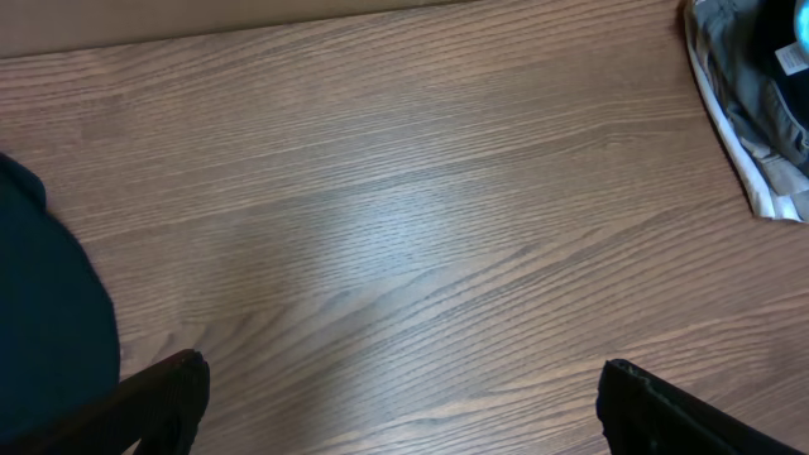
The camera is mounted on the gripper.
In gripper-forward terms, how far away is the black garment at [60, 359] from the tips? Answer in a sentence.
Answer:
The black garment at [60, 359] lies ahead of the gripper tips, along the gripper axis, by 16.5 cm.
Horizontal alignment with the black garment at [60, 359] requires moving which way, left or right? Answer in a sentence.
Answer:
The lateral correction needed for the black garment at [60, 359] is to the left.
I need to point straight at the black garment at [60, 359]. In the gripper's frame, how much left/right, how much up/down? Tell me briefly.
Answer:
Go 26.7 cm to the left and 15.7 cm down.
